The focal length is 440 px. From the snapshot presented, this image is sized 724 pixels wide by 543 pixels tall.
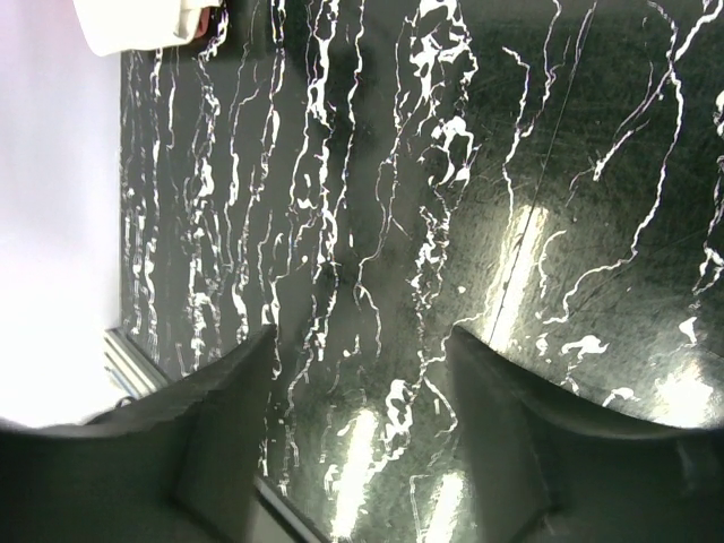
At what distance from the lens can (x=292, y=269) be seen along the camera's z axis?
1.326ft

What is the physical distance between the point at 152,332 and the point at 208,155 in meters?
0.298

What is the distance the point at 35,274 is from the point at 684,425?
79.1cm

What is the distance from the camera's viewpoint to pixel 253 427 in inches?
4.46

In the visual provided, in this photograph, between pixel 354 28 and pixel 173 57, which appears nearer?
pixel 354 28

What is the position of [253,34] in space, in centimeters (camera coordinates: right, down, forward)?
(-10.2, -21.8, 39.7)

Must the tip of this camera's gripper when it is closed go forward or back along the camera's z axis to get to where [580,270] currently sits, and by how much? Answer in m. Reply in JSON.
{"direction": "forward", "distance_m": 0.092}

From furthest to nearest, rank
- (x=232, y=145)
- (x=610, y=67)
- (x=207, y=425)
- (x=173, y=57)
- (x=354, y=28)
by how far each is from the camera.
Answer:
(x=173, y=57) → (x=232, y=145) → (x=354, y=28) → (x=610, y=67) → (x=207, y=425)

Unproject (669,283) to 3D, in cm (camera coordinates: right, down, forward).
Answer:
(14.8, 0.3, 21.5)

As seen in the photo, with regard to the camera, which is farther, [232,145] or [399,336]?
[232,145]

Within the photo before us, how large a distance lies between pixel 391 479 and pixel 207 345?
0.285 metres

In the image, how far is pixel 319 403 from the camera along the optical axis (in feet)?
1.328

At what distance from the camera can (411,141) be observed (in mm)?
303

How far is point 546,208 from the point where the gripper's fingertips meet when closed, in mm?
155

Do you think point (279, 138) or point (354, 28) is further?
point (279, 138)

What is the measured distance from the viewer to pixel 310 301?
39.4 centimetres

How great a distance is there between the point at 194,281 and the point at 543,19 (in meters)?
0.445

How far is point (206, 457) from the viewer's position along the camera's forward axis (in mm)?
80

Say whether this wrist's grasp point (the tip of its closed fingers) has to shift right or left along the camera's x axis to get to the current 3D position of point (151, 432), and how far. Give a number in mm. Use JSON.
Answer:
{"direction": "left", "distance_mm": 29}

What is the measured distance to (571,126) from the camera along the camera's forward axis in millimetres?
235

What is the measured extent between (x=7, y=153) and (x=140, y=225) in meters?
0.190

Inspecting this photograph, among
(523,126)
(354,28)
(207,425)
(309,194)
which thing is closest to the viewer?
(207,425)

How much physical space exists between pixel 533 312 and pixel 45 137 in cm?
67.2

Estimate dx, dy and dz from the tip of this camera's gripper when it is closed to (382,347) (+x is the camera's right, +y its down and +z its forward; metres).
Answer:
(0.014, 0.036, 0.195)

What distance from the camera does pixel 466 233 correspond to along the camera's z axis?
0.284 meters

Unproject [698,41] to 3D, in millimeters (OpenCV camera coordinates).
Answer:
(148, -105, 196)

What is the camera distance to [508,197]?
0.263 m
